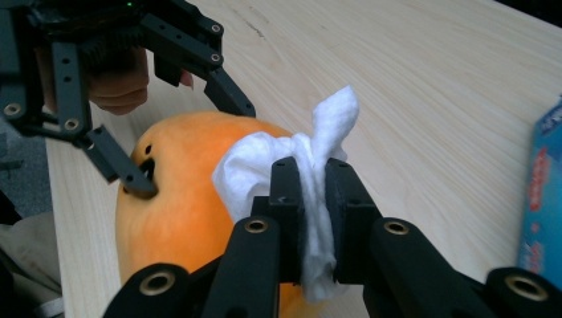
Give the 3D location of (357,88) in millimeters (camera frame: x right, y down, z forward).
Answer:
(82, -76, 309)

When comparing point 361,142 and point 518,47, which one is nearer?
point 361,142

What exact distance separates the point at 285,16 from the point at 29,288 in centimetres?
42.1

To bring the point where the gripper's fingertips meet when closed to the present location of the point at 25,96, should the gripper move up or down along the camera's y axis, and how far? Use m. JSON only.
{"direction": "up", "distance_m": 0.035}

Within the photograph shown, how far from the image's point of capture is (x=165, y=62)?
18.3 cm

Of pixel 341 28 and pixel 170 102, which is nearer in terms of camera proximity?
pixel 170 102

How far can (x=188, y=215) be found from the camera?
10.5 centimetres

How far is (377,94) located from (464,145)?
0.095 m

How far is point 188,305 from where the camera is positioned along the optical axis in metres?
0.055

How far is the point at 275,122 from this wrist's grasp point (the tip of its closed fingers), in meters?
0.173

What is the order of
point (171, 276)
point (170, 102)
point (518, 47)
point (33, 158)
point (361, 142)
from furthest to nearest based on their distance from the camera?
point (33, 158)
point (518, 47)
point (170, 102)
point (361, 142)
point (171, 276)

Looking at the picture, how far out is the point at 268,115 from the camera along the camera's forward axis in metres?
0.286

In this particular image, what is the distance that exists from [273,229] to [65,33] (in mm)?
154

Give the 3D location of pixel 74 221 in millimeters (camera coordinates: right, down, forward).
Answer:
(-158, 48, 219)

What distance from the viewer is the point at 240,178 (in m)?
0.086

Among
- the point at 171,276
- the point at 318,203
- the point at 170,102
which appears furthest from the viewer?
the point at 170,102

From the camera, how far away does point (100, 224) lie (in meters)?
0.218

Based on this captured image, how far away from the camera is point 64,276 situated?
195 mm

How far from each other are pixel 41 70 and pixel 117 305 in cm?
16.1

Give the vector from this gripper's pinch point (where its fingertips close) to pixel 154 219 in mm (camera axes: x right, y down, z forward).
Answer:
(-65, 20, 16)

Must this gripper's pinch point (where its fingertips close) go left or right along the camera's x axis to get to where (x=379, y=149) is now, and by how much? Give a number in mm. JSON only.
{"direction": "right", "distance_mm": 79}

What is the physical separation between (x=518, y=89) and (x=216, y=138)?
0.338m

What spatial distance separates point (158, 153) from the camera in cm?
14.2

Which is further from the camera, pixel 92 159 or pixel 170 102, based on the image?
pixel 170 102

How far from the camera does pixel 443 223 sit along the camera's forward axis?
0.212m

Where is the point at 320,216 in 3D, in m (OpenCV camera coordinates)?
(0.011, 0.017, 0.084)

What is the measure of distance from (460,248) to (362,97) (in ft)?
0.545
